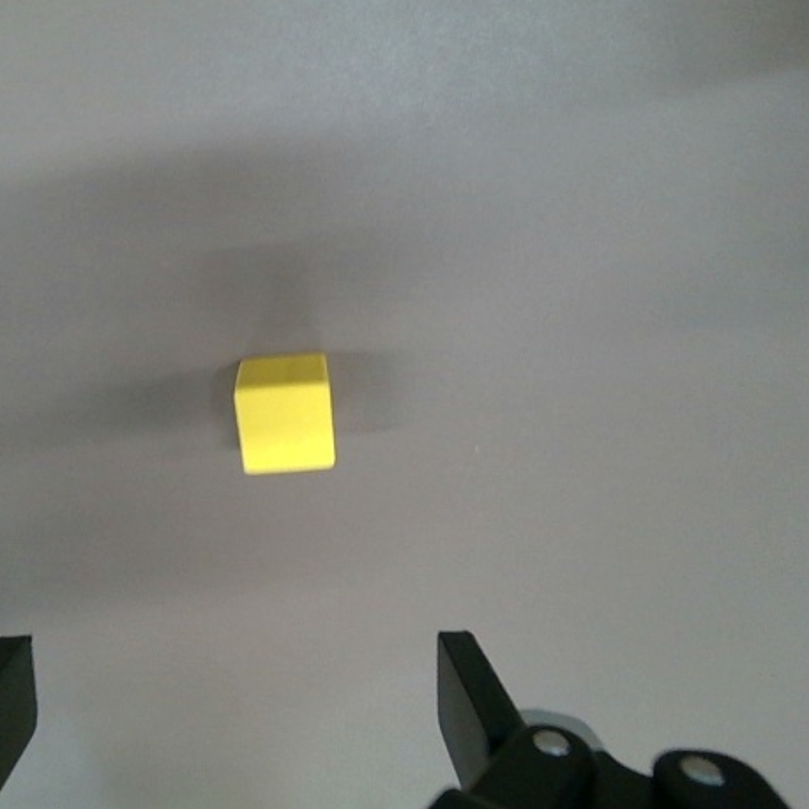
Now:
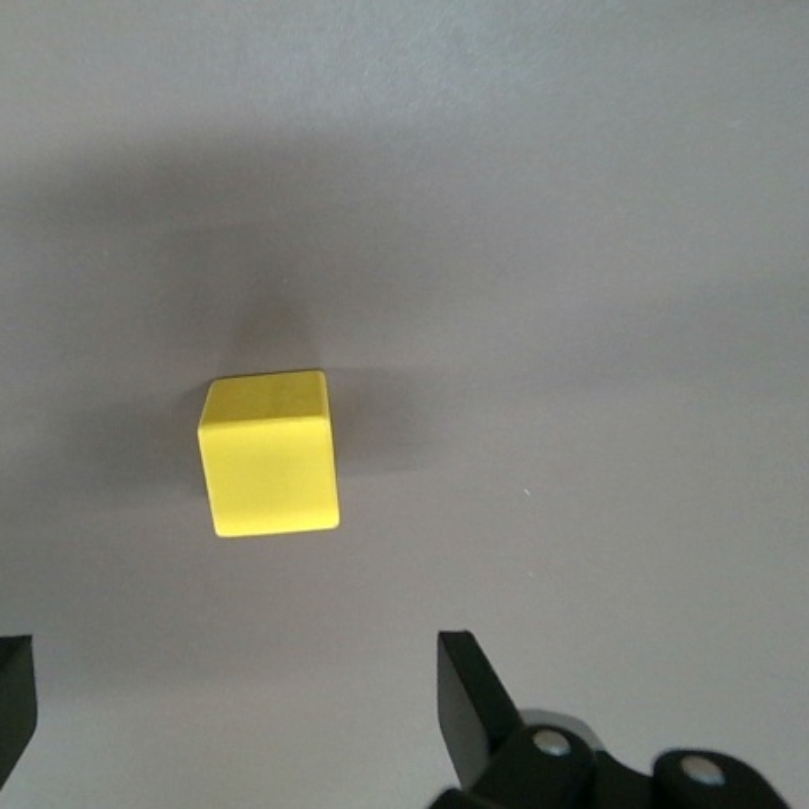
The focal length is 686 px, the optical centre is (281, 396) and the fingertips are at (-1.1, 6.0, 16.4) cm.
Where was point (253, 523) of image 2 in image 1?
[271, 464]
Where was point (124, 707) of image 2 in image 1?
[158, 614]
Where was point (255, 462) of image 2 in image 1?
[272, 415]
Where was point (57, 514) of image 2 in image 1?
[117, 459]
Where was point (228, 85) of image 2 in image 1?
[254, 99]
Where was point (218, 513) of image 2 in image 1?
[246, 456]
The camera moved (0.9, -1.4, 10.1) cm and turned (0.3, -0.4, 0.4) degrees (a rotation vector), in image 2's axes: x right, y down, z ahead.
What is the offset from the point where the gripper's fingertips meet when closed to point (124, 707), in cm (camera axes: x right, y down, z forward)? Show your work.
In image 1: (158, 614)
Lens distortion: small
Without the rotation = (158, 614) rotated by (-0.3, 0.4, -0.4) degrees = (164, 619)
Parallax in y = 619 - 707 = -88 px
Pixels from centre = 619 - 396 = 223 px
Depth = (focal length * move down - pixels from centre * move ahead) / parallax = (686 * (-1.4) - 223 * 10.1) / (-88) = (-960.4 - 2252.3) / (-88) = -3212.7 / (-88) = 36.5 cm
Right of the camera ≈ -8.4 cm
Down from the camera ≈ 16.7 cm
From the fingertips = (right, down, depth) - fingertips = (-8.4, 16.7, 36.5) - (-1.1, 6.0, 16.4) = (-7.3, 10.7, 20.1) cm
Would the fingertips close on that exact spot? no
